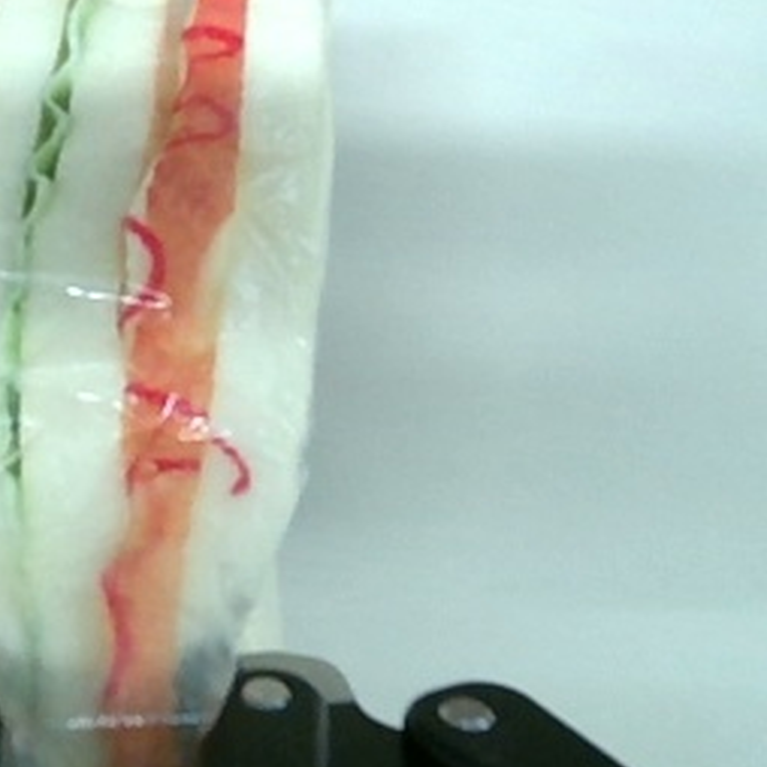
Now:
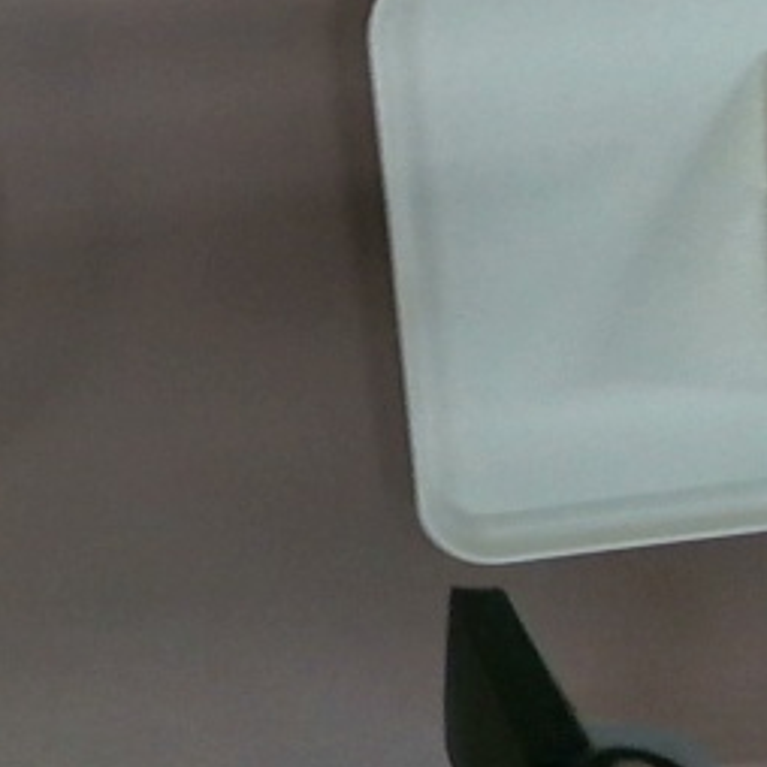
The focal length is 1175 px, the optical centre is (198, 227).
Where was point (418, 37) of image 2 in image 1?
hidden
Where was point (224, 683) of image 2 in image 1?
out of view
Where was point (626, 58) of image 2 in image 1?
[555, 148]
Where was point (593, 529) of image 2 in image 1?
out of view
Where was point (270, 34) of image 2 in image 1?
hidden
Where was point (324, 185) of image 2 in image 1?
hidden
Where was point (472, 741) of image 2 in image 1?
on the gripper
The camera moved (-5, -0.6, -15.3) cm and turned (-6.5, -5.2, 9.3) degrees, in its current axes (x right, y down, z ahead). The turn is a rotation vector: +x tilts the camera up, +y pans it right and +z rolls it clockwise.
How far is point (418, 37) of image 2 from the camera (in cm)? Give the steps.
Same point in image 1: hidden, so can't triangulate
Depth: about 43.6 cm
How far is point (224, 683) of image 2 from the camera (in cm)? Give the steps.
Same point in image 1: out of view, so can't triangulate
Depth: about 54.3 cm
